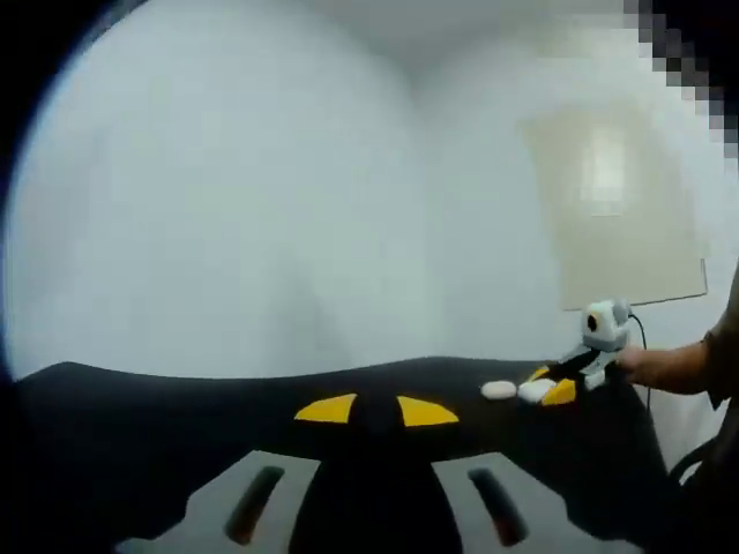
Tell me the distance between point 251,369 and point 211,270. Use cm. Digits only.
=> 24.1
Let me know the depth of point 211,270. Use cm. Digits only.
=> 44.5
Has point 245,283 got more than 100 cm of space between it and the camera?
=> no
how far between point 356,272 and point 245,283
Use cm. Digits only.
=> 32.8
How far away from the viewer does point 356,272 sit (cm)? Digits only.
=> 72.4
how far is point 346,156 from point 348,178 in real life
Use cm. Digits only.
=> 8.4
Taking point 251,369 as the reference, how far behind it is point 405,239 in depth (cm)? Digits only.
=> 40.3
